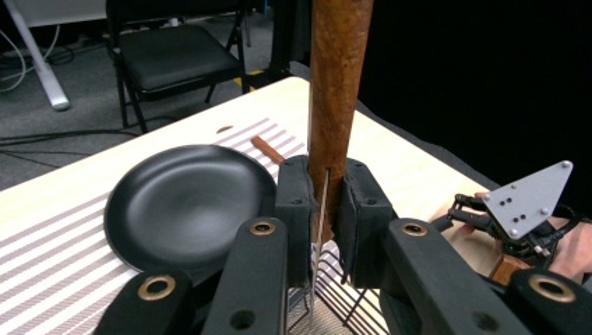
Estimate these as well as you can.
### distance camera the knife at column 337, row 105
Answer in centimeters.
8 centimetres

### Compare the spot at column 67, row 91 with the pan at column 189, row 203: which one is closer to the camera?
the pan at column 189, row 203

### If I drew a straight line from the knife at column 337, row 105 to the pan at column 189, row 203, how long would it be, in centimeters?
36 centimetres

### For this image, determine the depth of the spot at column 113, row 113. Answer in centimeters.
151 centimetres

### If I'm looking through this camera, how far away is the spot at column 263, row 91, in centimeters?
63 centimetres

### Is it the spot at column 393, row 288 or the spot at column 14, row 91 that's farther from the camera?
the spot at column 14, row 91

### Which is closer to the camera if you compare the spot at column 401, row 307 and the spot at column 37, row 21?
the spot at column 401, row 307

